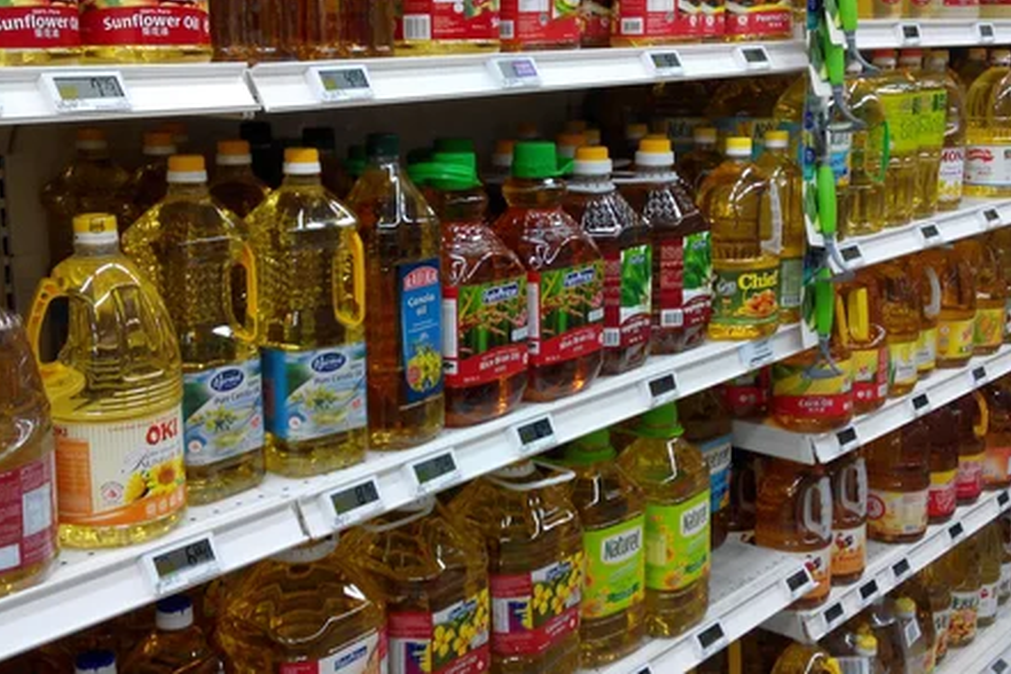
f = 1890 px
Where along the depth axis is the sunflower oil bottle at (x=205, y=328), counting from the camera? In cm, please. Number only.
170

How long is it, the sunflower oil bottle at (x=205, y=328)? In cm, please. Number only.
31

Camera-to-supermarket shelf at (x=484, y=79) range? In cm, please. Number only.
180

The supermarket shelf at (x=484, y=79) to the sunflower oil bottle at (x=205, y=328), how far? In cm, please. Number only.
36

